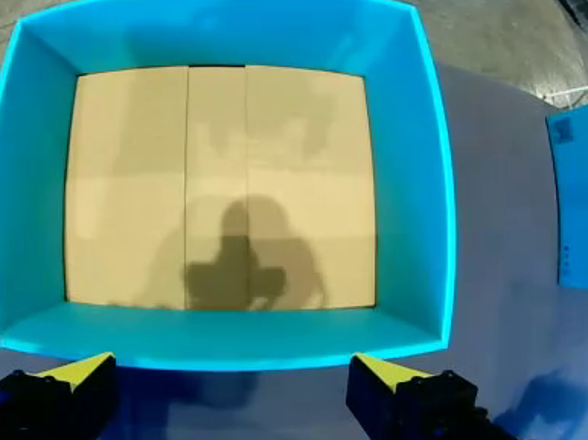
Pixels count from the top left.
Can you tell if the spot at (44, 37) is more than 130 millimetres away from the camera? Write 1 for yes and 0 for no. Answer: 1
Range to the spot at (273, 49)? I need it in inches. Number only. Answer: 12.4
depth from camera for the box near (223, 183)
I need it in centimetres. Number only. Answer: 33.3
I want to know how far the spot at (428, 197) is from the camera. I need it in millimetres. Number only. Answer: 256
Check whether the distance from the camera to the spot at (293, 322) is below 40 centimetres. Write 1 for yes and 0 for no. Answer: 1
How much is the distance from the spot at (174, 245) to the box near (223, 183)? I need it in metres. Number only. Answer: 0.084
